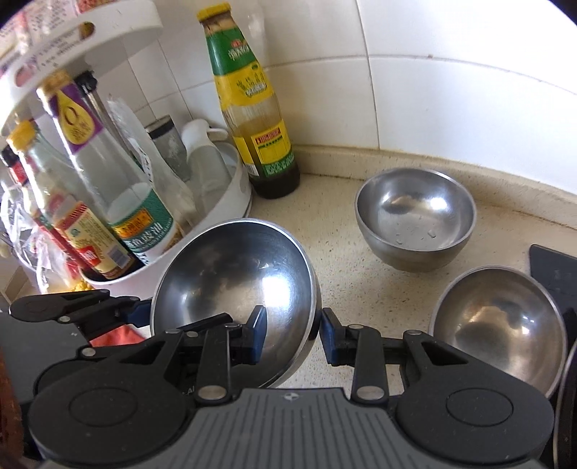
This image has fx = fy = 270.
Which one is less deep in the scene, the tall green-labelled bottle near (260, 115) or point (235, 46)? Tell me briefly. -> Point (235, 46), I think.
Give me the range from the camera to point (513, 333). Tell me briefly. -> I'd say 0.143 metres.
In terms of distance to the camera, which is greater: point (110, 301) or point (130, 398)? Tell me briefly. -> Point (110, 301), I'd say.
How far away does point (498, 382) sit from the point where this was shot? Tell me briefly. -> Maybe 0.049 metres.
distance from camera to point (110, 340)? Tell me briefly. -> Close to 0.259 metres.
What's the distance from my viewpoint to point (296, 36)? Tell me briefly. -> Point (296, 36) sits about 0.241 metres away.
What's the as-the-crow-flies distance from point (235, 46) to the tall green-labelled bottle near (260, 115)? Tell me briefly. -> About 0.089 metres, straight-line.
